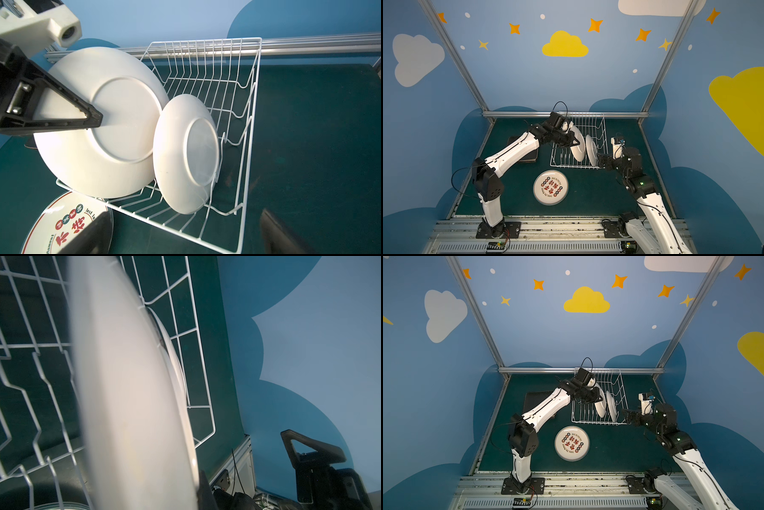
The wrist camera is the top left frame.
1. If the end effector travels 5.4 cm straight along where it's pointed, does it stop short of the smaller white plate at (185, 155)? (yes/no)
Yes.
2. What is the Euclidean distance from the gripper fingertips to the large white plate at (107, 136)? [cm] Number only.
14.1
3. left/right distance from the fingertips to the smaller white plate at (185, 155)
[cm] Number only. Count left as positive.
-0.6
